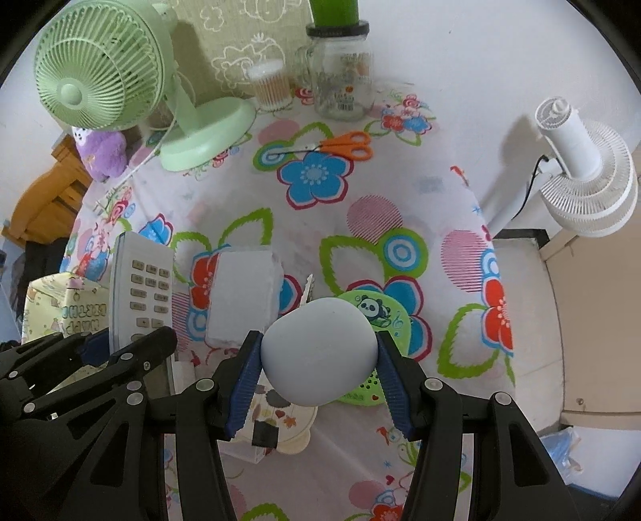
Query: Is the camera closer to the point at (135,342) than to the point at (317,137)?
Result: yes
Query: please estimate depth for the point at (303,243)
Answer in cm. A rough figure will do. Tell me briefly.
Result: 23 cm, roughly.
Query: What distance is there between the point at (281,108) and the point at (317,137)? Answer in cm. A rough figure will do. Tell me briefly.
Result: Best guess: 11 cm.
